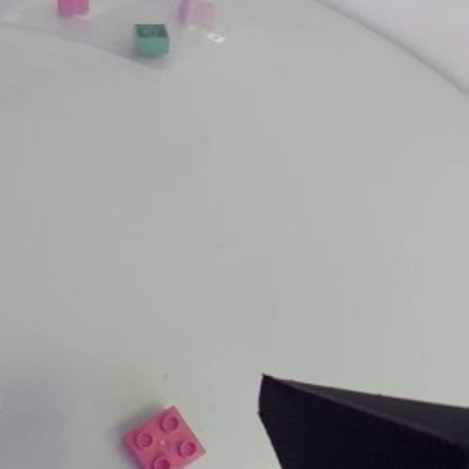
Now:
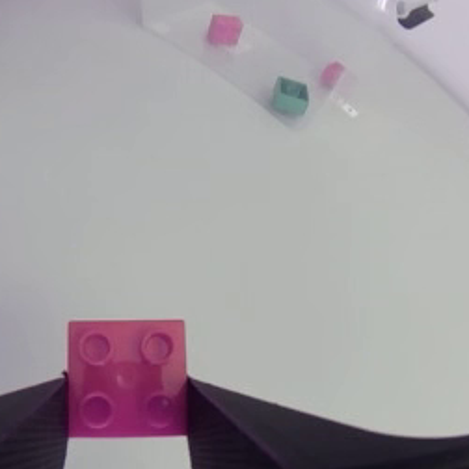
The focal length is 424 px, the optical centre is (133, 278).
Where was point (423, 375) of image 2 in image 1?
[366, 259]
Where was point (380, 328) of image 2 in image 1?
[306, 226]
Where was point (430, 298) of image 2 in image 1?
[349, 186]
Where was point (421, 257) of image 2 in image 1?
[327, 151]
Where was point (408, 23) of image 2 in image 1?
out of view
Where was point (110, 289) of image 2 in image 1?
[20, 266]
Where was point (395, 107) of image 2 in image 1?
[263, 26]
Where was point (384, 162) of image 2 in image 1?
[264, 77]
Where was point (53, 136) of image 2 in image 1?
out of view
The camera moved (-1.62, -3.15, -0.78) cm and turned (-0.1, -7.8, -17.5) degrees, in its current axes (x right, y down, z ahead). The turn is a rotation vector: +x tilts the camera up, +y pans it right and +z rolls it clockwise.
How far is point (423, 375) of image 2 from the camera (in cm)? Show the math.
In image 1: (366, 259)
Lens distortion: too large to triangulate
Depth by eye ≈ 27.5 cm
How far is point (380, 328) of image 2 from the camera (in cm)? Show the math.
In image 1: (306, 226)
Lens distortion: too large to triangulate
Depth by eye ≈ 29.0 cm
